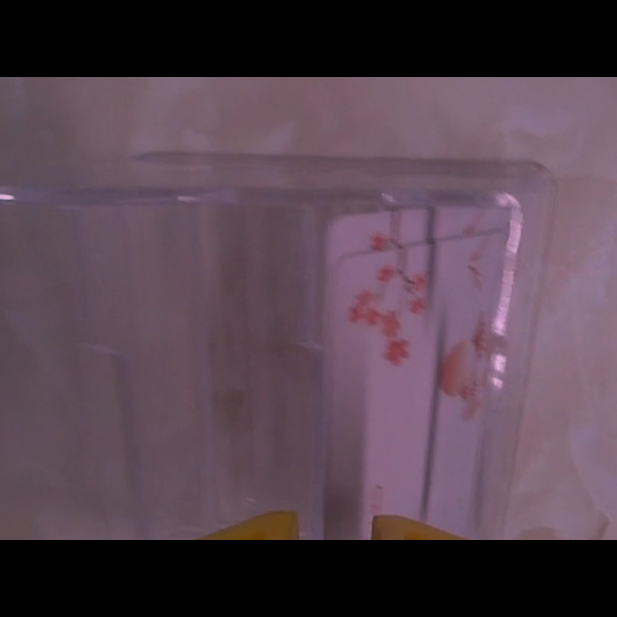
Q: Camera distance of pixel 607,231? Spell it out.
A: five inches
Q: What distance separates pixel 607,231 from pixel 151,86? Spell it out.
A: four inches
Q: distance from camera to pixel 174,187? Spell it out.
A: five inches
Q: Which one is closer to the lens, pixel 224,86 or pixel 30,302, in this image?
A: pixel 224,86
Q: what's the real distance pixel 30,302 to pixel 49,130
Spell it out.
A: two inches
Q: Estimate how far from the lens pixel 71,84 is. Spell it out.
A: five inches
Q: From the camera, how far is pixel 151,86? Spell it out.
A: five inches
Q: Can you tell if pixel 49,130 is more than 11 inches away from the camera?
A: no
